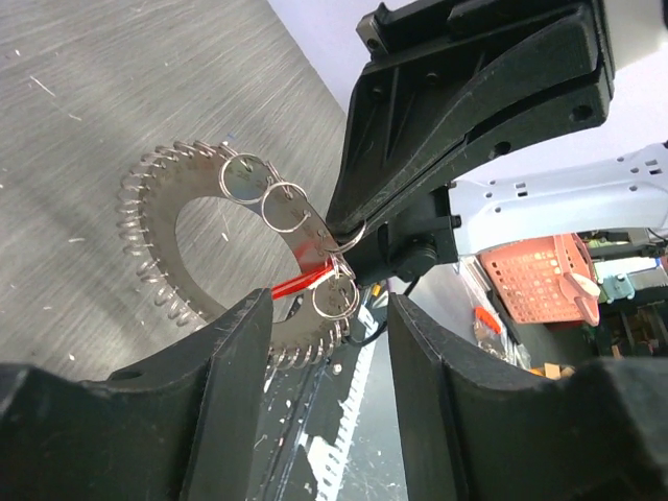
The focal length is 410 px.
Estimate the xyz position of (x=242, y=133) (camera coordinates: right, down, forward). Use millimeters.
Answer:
(-98, -127, 435)

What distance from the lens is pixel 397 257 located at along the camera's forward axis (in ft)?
1.387

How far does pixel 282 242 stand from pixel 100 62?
0.728ft

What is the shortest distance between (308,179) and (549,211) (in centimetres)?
26.9

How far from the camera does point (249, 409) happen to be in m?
0.111

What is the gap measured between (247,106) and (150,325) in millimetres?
273

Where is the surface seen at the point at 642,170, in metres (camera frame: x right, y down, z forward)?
(0.263, -0.070, 0.345)

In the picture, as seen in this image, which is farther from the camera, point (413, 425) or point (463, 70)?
point (463, 70)

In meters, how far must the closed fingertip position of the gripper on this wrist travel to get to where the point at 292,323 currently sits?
0.071

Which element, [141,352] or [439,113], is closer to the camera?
[439,113]

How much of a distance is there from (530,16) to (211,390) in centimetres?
16.5

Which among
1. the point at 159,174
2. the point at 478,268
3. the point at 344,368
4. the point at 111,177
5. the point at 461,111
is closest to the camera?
the point at 461,111

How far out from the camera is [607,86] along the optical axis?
16.0 cm

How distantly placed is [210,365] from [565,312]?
0.996m

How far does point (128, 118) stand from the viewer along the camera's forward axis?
1.084 feet

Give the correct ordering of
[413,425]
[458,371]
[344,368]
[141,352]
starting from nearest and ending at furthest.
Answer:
[458,371] < [413,425] < [141,352] < [344,368]

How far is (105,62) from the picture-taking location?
330mm

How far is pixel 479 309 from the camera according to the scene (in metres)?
0.806

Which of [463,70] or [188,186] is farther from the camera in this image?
[188,186]

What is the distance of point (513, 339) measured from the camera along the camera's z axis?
93.4cm

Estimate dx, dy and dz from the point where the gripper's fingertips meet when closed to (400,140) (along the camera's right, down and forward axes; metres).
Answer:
(0.032, -0.067, 0.032)

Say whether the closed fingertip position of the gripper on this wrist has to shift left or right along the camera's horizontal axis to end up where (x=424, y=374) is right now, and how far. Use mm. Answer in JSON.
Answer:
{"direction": "right", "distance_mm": 22}

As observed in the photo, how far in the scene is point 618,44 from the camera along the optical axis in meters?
0.158

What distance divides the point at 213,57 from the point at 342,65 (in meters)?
0.266

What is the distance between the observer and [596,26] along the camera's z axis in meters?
0.143

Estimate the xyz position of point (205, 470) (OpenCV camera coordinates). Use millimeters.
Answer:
(-24, 40, 74)

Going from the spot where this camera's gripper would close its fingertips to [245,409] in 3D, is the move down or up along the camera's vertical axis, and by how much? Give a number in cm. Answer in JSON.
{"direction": "down", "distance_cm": 2.4}
